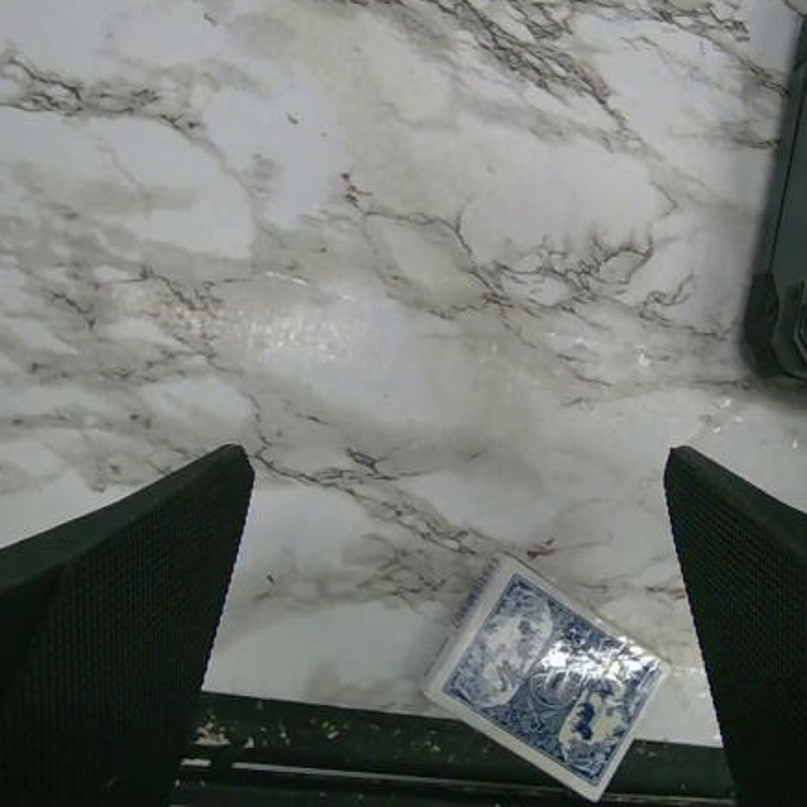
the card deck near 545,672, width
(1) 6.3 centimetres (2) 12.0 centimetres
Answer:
1
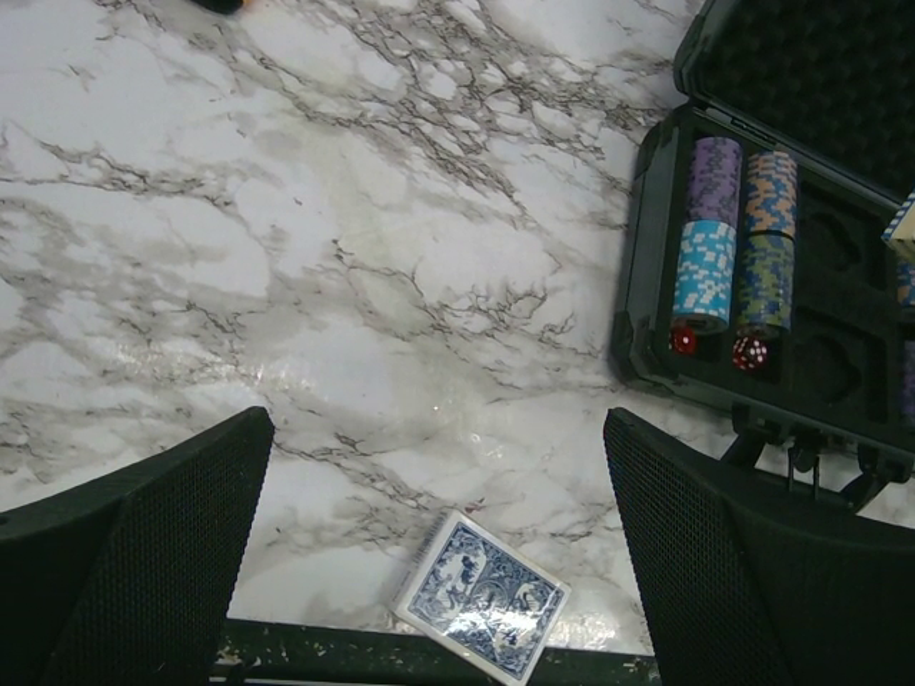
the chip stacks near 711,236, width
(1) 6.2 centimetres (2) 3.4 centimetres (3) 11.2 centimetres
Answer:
2
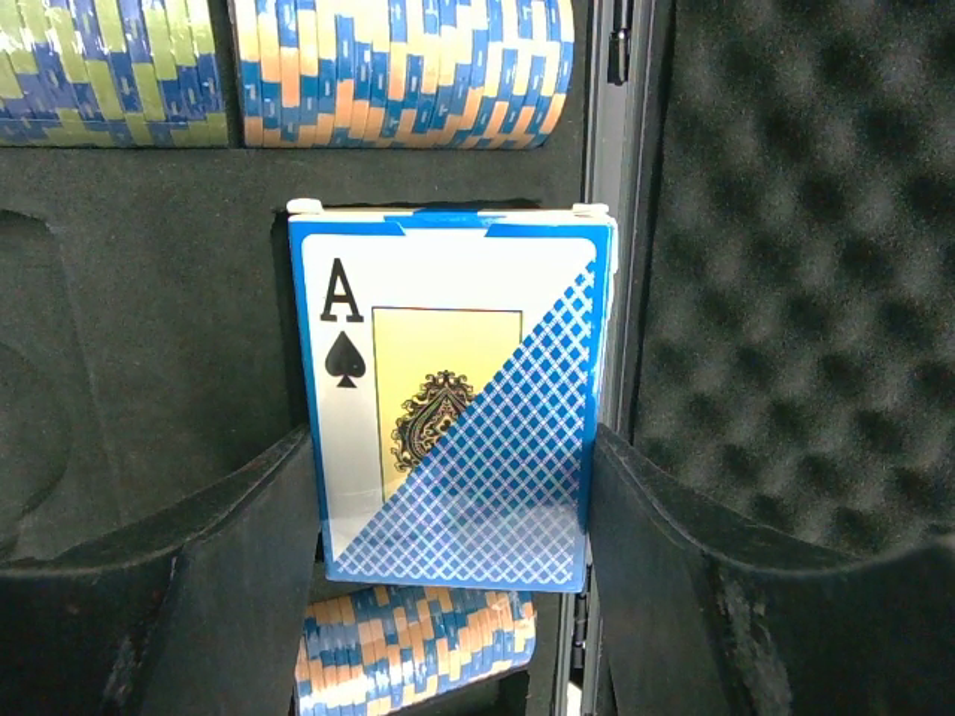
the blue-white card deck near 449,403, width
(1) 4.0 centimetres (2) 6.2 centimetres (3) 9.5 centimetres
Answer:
2
